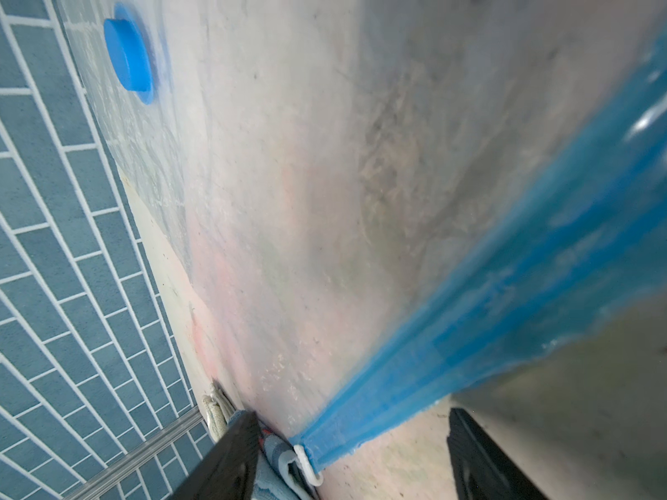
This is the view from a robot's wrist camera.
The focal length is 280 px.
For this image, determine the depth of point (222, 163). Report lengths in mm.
Approx. 171 mm.
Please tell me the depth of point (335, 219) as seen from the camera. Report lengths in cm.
Approx. 11.3 cm.
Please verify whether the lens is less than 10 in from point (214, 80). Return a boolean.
True
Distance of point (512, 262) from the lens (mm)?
Approx. 69 mm.
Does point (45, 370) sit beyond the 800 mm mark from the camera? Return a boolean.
False
